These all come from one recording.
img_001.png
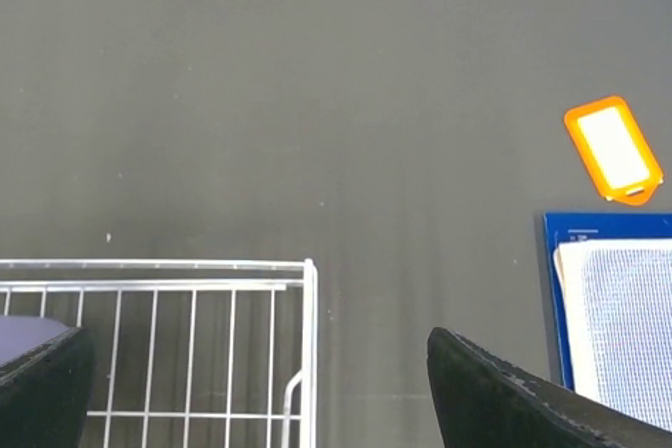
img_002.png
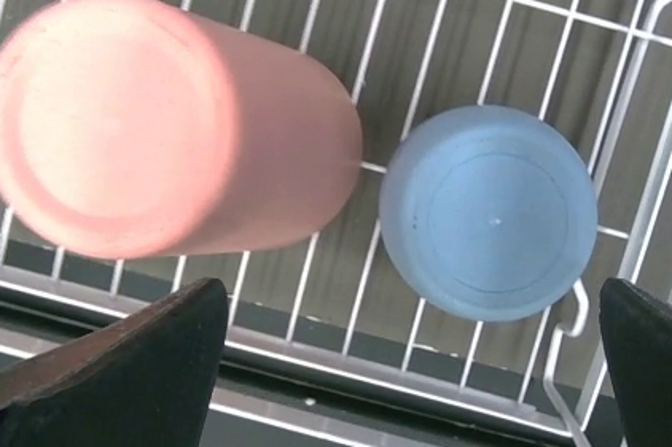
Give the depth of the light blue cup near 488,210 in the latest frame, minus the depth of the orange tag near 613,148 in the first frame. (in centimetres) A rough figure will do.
-26
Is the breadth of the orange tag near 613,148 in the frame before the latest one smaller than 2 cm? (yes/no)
No.
